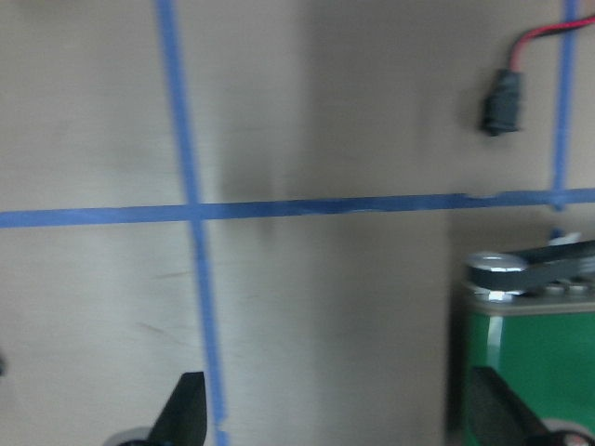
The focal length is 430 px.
distance from camera to pixel x=318, y=214	27.4 cm
direct distance pixel x=538, y=139–pixel x=433, y=310	13.1 cm
relative depth pixel x=433, y=310 wrt pixel x=258, y=64	4.7 cm
farther item, pixel x=445, y=246 vs pixel x=34, y=84	pixel x=445, y=246
Distance (pixel x=258, y=64, pixel x=513, y=128)	16.2 cm
